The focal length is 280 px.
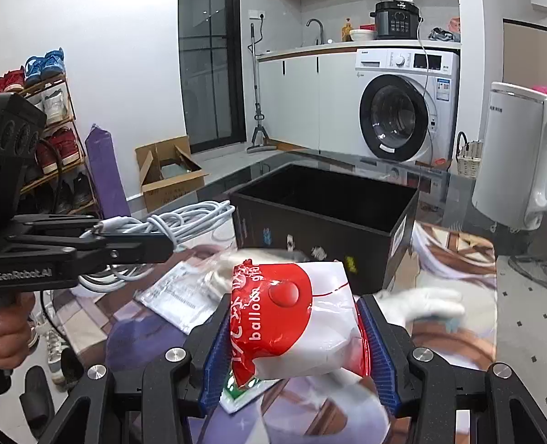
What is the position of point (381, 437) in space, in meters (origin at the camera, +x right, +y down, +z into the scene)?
(0.065, 0.136, 0.127)

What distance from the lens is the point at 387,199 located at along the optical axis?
0.29 m

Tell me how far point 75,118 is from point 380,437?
1646mm

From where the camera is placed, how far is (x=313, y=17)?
2129 millimetres

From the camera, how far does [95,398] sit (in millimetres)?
54

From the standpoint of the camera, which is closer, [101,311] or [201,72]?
[101,311]

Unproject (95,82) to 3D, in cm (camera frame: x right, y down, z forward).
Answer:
(-98.0, -75.9, 115.1)

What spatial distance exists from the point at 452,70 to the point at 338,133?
3.079 ft

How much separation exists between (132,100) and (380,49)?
1.40 meters

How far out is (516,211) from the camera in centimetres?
31.5

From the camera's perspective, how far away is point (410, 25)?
1.14 m

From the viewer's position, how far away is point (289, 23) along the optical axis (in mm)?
2231

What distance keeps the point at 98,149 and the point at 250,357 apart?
1322 mm

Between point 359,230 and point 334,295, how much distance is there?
0.12 m

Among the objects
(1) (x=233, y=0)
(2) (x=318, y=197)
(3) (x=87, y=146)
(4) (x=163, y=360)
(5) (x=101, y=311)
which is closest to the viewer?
(4) (x=163, y=360)

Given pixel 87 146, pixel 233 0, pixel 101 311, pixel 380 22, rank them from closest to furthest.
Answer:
pixel 101 311, pixel 87 146, pixel 380 22, pixel 233 0

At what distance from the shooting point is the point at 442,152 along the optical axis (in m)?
1.19

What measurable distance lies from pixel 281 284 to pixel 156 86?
1646 millimetres

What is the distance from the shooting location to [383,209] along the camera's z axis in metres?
0.30

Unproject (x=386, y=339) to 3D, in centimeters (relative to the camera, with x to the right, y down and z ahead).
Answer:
(3.8, 4.0, 8.3)

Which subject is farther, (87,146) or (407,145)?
(407,145)

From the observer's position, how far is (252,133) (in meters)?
2.53
